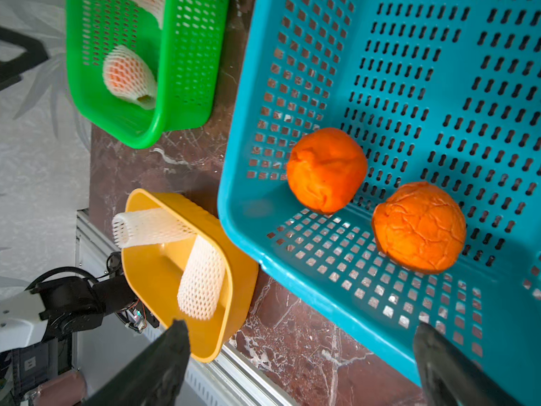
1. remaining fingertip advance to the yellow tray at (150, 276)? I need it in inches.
Estimated 9.6 inches.
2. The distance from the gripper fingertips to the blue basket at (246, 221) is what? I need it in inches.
roughly 5.1 inches
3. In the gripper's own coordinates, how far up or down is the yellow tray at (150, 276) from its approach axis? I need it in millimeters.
Move 210 millimeters down.
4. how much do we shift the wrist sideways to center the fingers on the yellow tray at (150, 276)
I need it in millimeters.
Roughly 256 millimeters left.
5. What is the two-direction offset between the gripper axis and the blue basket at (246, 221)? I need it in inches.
Shift 1.9 inches left and 1.0 inches down.
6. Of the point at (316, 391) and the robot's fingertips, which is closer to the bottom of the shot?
The point at (316, 391) is closer to the bottom edge than the robot's fingertips.
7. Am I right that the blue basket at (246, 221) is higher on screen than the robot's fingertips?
Yes.
